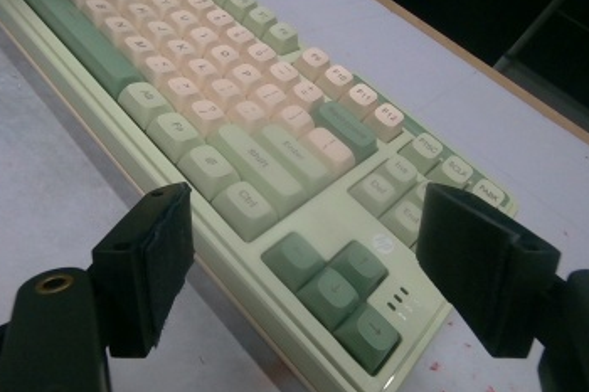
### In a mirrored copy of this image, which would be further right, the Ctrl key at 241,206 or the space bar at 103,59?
the space bar

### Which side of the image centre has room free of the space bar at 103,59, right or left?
right

